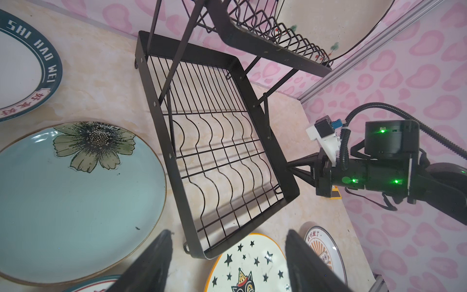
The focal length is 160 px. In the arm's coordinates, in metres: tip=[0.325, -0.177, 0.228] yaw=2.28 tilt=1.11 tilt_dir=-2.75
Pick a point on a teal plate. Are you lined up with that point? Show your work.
Teal plate: pixel (83, 177)
Spot straight below the gripper: (147, 249)
Gap right in the picture ≈ -0.110 m
Gap up in the picture ≈ 0.085 m
Picture right, in the arm's axes = (cos(yaw), sin(yaw)) = (cos(2.28), sin(2.28)) = (-0.651, 0.759)
Picture up, in the arm's axes = (-sin(yaw), cos(yaw)) = (-0.759, -0.651)
Move = gap right × picture right + gap up × picture up = -0.110 × (-0.651, 0.759) + 0.085 × (-0.759, -0.651) = (0.007, -0.139) m
New position = tip + move = (0.325, -0.177) + (0.007, -0.139) = (0.332, -0.316) m
Distance to move = √(0.007² + (-0.139)²) = 0.139 m
Lined up (within 0.02 m)? 0.139 ≥ 0.02, so no
